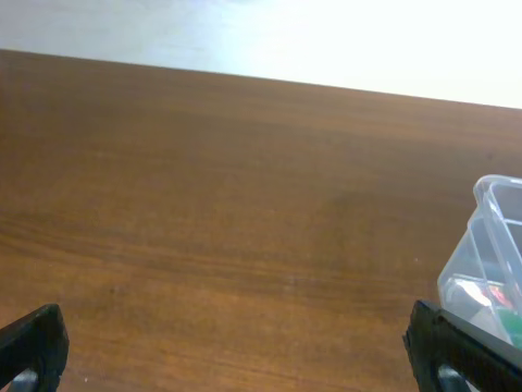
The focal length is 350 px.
how far left-right is the container at (513, 277) relative to the hand
Answer in centimeters. Use signs: + is right.
14.3
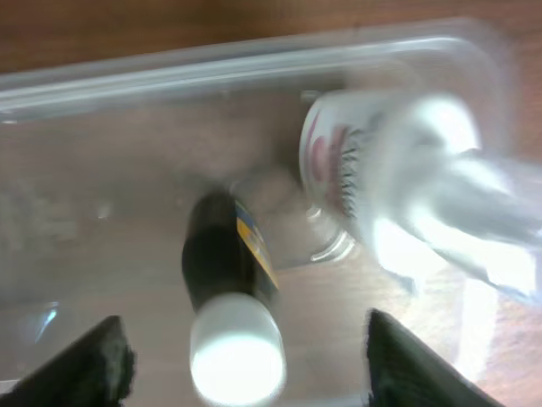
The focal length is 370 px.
how far left-right is the container at (46, 169) relative to the hand
Answer in centimeters. Use signs: + is right.
-10.6
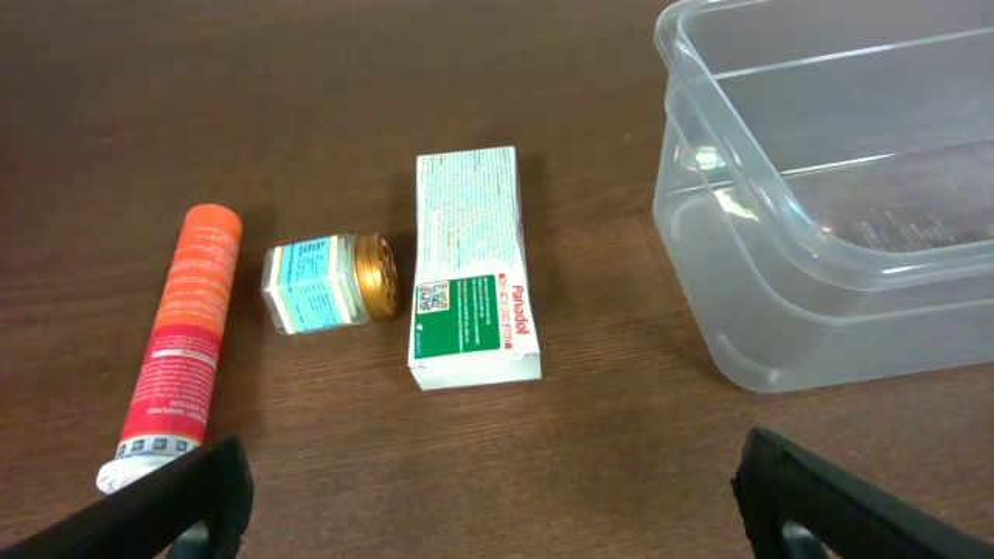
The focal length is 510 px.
how far left-right is the small jar at (330, 274) relative to the hand
Answer in centimeters. Positive means right.
-7.1
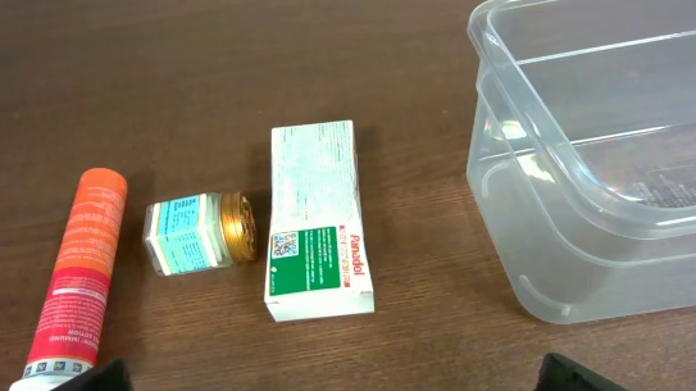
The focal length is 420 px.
how far left-right is the white-and-green carton at (318, 276) relative to the hand
Answer in centimeters. Positive means right.
-0.9
